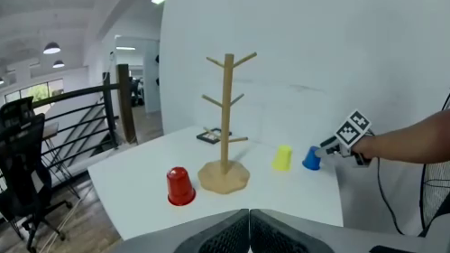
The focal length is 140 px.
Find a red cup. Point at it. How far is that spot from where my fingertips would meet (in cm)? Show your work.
Where the fingertips would meet: pixel (254, 205), depth ≈ 11.0 cm
Red cup: pixel (179, 185), depth ≈ 29.0 cm
Forward = object depth − fingertip depth = 29.0 − 11.0 = 18.0 cm
Right of the fingertips ≈ -15.8 cm
Down from the fingertips ≈ 4.5 cm
Straight-line distance = √(forward² + right² + down²) = √(18.0² + (-15.8)² + 4.5²) = 24.4 cm
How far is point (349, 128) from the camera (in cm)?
32.0
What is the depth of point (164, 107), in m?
0.960
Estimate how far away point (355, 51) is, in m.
0.357
